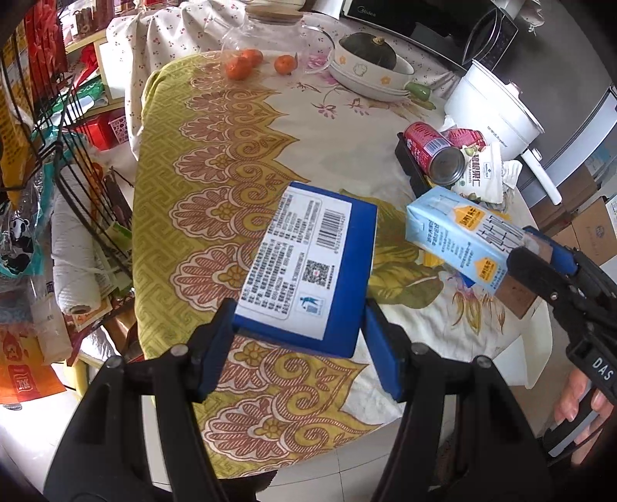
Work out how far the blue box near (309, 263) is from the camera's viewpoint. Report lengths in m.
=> The camera is 0.112 m from the blue box near (309, 263).
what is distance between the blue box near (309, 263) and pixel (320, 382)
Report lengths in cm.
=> 10.6 cm
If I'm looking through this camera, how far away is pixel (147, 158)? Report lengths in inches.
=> Somewhere near 8.0 in.
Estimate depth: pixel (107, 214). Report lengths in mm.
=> Approximately 199 mm.
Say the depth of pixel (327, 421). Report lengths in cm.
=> Pixel (327, 421) sits about 14.1 cm away.
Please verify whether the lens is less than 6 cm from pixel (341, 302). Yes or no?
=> no
